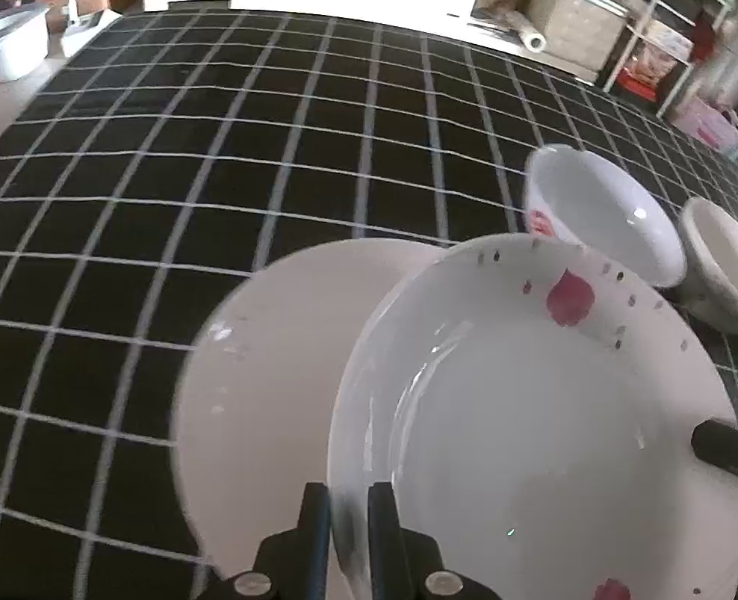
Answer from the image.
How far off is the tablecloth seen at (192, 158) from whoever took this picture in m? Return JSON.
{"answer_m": 0.282}

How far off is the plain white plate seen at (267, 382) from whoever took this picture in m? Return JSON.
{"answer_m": 0.181}

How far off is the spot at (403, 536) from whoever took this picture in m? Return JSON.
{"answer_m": 0.088}

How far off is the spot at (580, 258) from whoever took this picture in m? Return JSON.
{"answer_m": 0.178}

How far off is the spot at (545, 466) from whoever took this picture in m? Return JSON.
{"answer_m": 0.155}

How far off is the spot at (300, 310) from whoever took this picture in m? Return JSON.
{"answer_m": 0.197}

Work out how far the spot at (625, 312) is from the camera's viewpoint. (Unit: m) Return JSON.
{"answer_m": 0.181}

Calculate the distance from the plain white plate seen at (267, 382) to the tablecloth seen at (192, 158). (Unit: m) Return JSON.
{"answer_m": 0.182}

